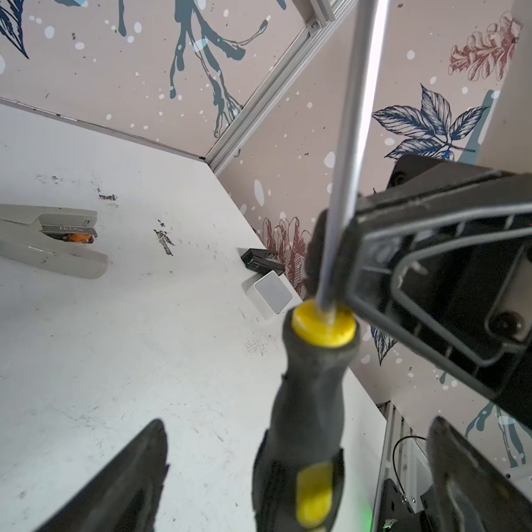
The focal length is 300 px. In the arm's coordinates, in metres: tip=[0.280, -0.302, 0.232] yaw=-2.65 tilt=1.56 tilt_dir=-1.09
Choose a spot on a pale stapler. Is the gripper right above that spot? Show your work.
Pale stapler: pixel (42, 239)
Spot straight below the gripper: (295, 429)
Offset right in the picture: about -0.157 m
Offset up in the picture: about 0.201 m
Picture right, in the arm's axes = (cos(yaw), sin(yaw)) = (cos(-2.65), sin(-2.65)) = (-0.882, -0.472)
Picture up, in the arm's axes = (-sin(yaw), cos(yaw)) = (0.472, -0.882)
Move = offset right * picture right + offset up * picture up = -0.157 * (-0.882, -0.472) + 0.201 * (0.472, -0.882) = (0.233, -0.103) m
Goal = tip + move = (0.280, -0.302) + (0.233, -0.103) = (0.513, -0.405) m
Distance to move = sqrt(0.233^2 + (-0.103)^2) = 0.255 m
Lined up (within 0.02 m)? 0.255 >= 0.02, so no
